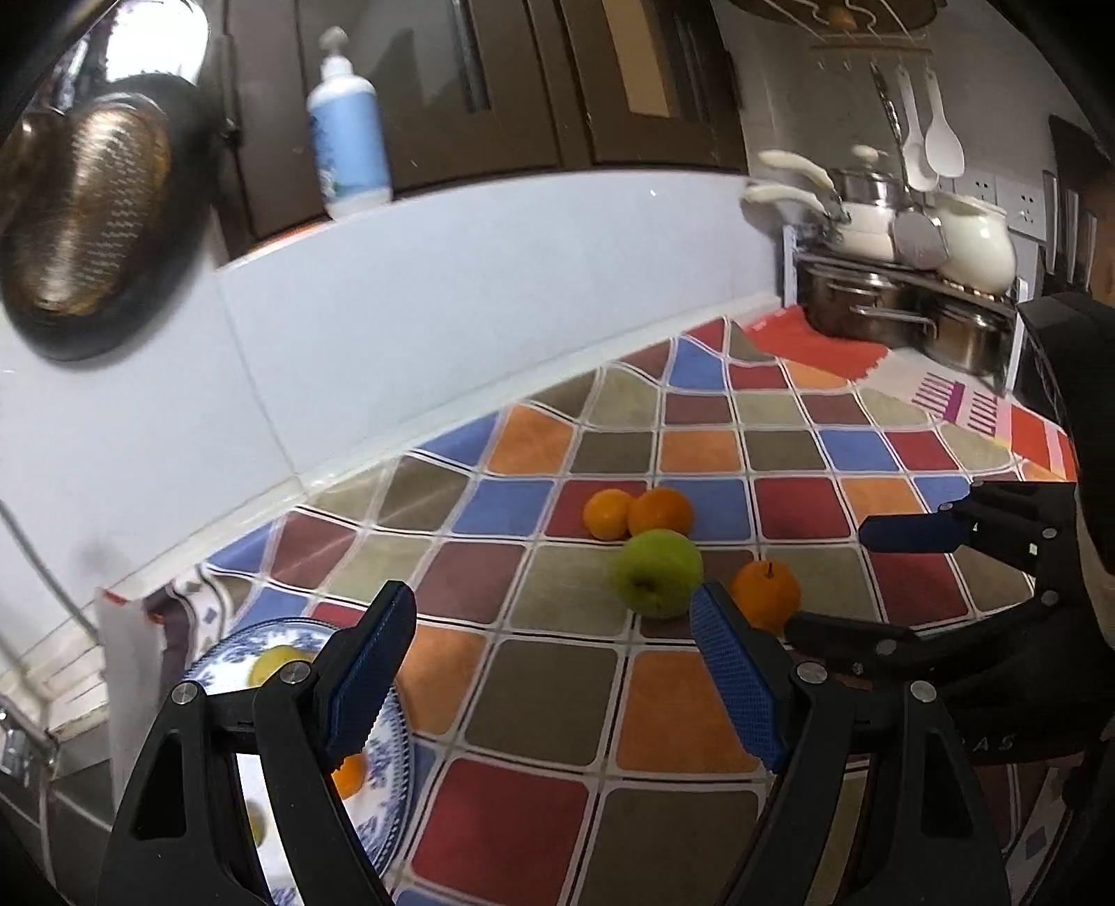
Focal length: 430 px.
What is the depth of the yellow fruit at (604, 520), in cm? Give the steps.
Actual size ≈ 3.5 cm
Edge pixels: (601, 539), (611, 488)
Size in pixels = √((611 − 601)² + (539 − 488)²) = 52 px
Depth = focal length × actual size / size in pixels = 430 × 3.5 / 52 = 28.9 cm
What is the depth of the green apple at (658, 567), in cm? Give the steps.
Actual size ≈ 4.7 cm
Edge pixels: (637, 613), (676, 531)
Size in pixels = √((676 − 637)² + (613 − 531)²) = 91 px
Depth = focal length × actual size / size in pixels = 430 × 4.7 / 91 = 22.2 cm
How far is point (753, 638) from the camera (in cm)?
8.2
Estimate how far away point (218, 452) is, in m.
0.274
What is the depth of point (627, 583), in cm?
21.6
